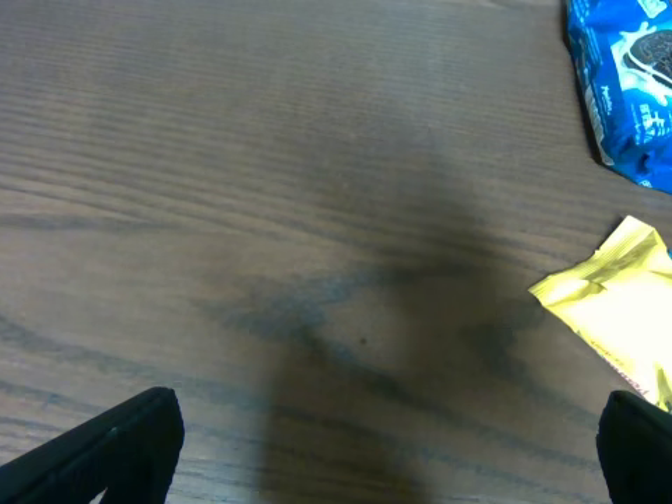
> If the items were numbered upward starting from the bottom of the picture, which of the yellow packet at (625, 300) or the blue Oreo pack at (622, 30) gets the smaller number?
the yellow packet
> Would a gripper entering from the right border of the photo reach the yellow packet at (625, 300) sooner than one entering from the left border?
yes
